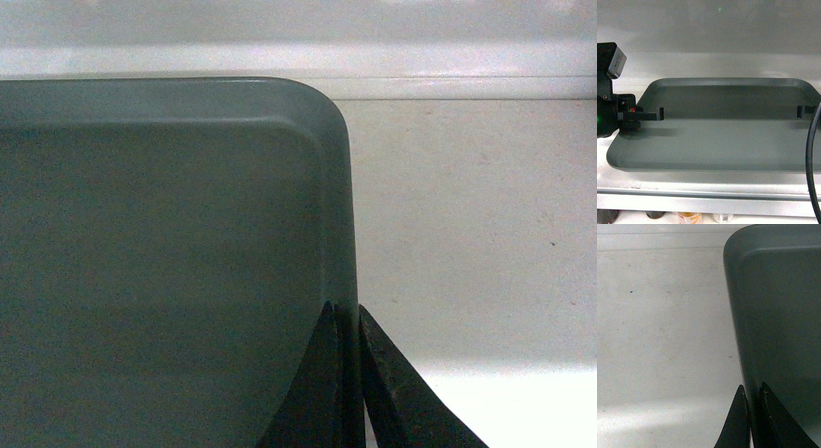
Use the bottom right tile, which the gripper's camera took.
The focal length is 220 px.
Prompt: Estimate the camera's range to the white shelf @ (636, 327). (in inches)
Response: approximately 9.0 in

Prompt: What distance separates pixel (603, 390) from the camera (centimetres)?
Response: approximately 19.2 cm

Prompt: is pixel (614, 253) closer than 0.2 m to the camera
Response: no

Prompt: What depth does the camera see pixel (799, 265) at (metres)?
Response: approximately 0.152 m

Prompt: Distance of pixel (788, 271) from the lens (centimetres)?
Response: approximately 14.8 cm

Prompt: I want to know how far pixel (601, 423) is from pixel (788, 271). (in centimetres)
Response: approximately 18.3 cm

